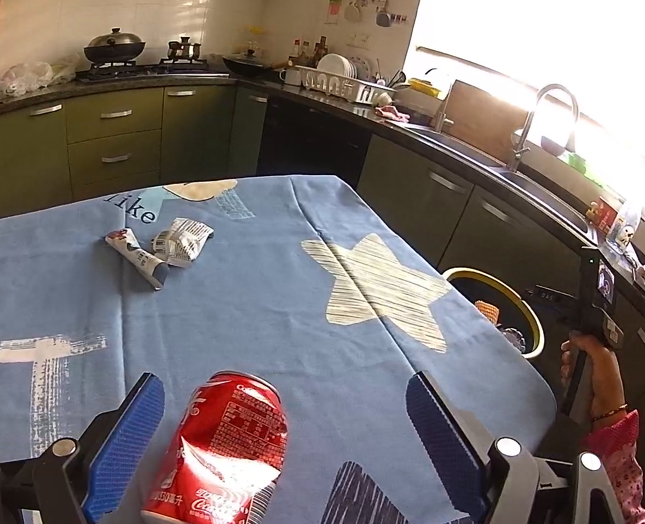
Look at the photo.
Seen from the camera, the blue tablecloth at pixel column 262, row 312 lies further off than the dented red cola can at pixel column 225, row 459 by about 6.9 inches.
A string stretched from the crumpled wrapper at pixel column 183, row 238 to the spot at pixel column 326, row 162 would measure 38.8 inches.
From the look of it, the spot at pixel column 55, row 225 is 12.9 inches from the camera.
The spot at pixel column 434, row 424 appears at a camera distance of 3.5 inches.
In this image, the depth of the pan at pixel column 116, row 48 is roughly 42.5 inches.
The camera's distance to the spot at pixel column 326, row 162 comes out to 49.2 inches.
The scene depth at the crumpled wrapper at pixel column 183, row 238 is 13.7 inches.
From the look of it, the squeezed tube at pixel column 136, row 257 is 12.0 inches from the camera.
